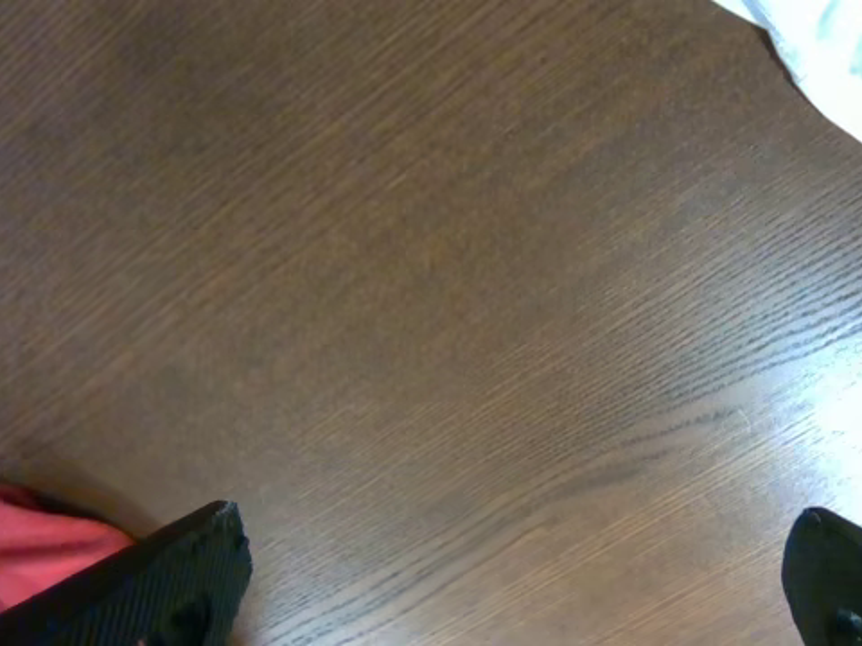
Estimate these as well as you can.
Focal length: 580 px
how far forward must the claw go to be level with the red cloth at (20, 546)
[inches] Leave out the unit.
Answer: 5.4
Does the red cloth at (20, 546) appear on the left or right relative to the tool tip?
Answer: left
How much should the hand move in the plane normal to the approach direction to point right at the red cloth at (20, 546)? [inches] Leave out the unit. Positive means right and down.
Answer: -9.5, 5.7
